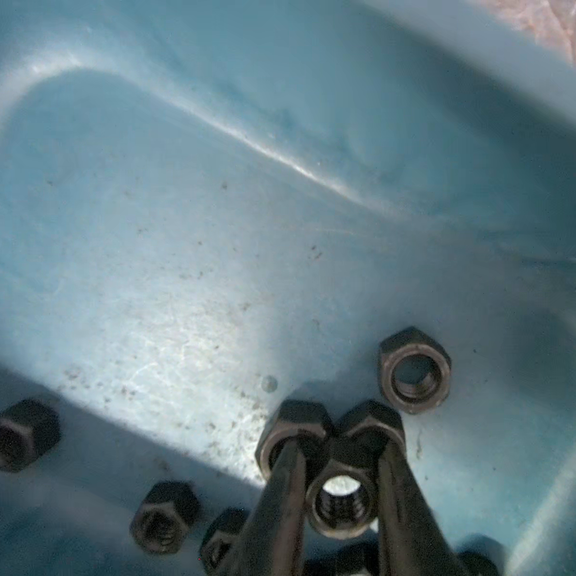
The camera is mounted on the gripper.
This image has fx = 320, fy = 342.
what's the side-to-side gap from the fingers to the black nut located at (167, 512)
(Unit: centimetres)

Left: 5.5 cm

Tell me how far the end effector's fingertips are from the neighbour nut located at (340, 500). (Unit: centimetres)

0.8 cm

